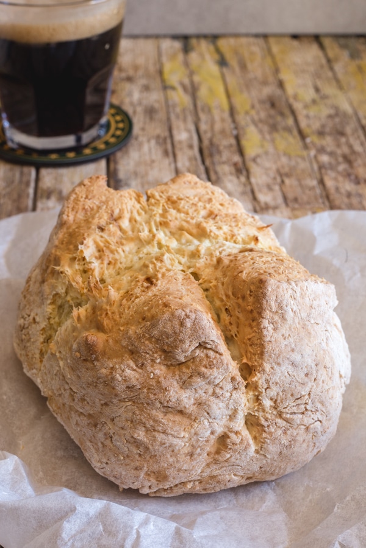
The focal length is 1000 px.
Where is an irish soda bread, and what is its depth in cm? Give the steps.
Pixel: (180, 340)
Edge pixels: (51, 235), (317, 452)
Size in the image = √((317 − 51)² + (452 − 235)²) = 343 px
Actual size ≈ 19.0 cm
Distance = focal length × actual size / size in the image = 1000 × 19.0 / 343 = 55.4 cm
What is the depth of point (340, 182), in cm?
79.3
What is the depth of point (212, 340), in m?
0.538
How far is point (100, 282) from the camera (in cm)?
57.2
